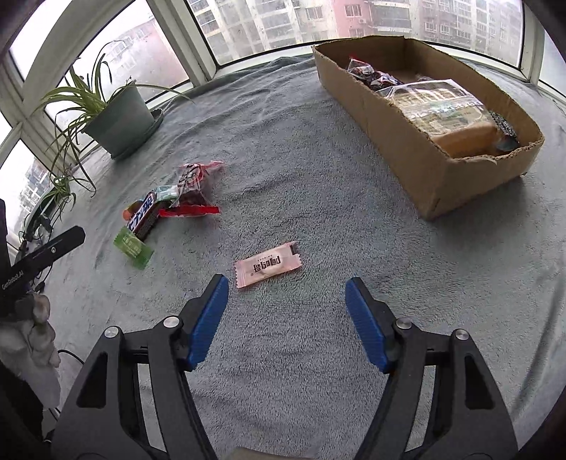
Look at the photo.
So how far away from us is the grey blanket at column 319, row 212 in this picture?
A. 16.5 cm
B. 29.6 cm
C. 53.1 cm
A
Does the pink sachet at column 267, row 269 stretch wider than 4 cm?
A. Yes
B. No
B
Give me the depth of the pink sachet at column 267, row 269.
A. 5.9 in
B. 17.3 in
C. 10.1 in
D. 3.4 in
A
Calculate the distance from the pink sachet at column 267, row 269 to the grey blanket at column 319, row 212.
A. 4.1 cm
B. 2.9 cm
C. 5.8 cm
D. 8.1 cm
C
